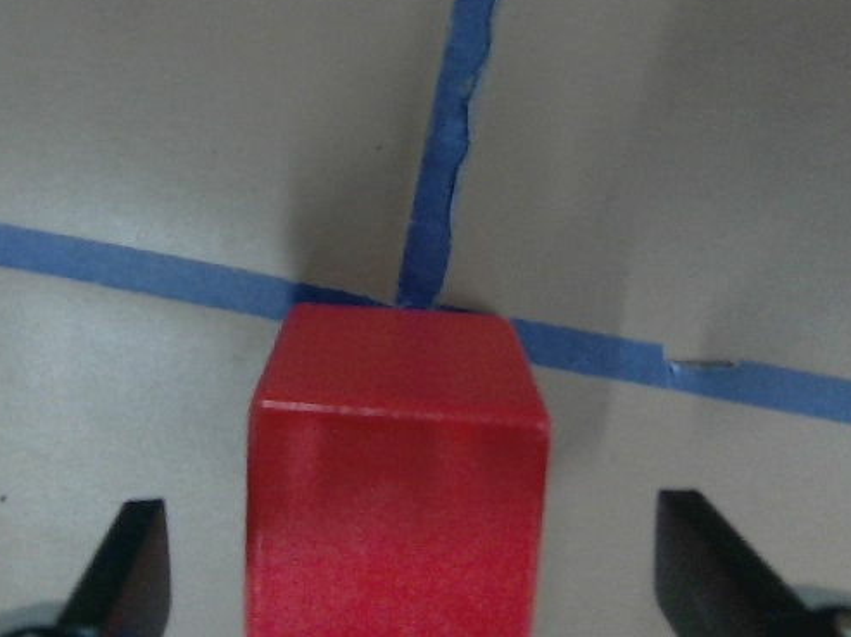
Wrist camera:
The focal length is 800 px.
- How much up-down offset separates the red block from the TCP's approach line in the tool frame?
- 1.0 inches up
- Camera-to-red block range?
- ~5.1 inches
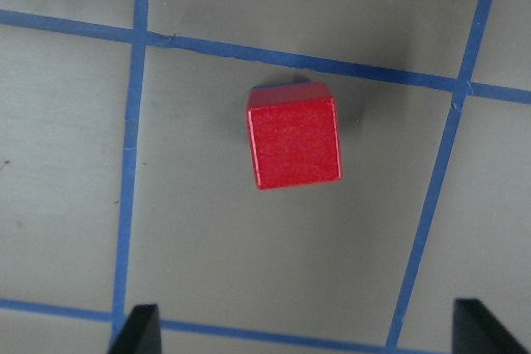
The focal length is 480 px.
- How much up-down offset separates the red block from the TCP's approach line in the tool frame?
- 2.2 inches up
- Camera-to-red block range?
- ~10.3 inches
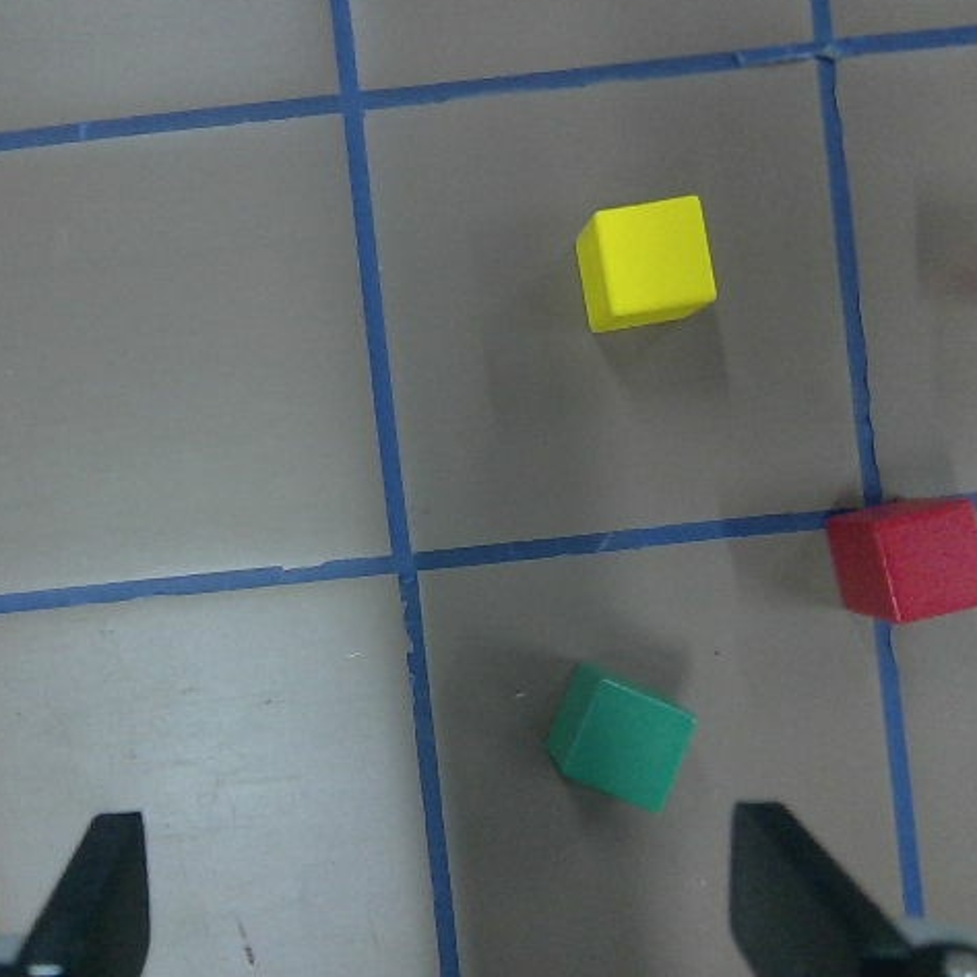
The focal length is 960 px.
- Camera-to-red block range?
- ~17.3 inches
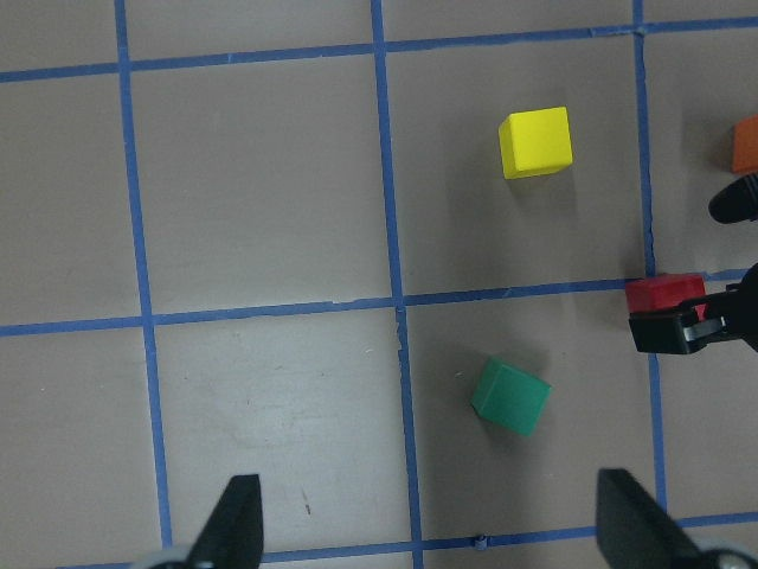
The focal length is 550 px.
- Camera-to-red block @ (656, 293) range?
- ~18.6 inches
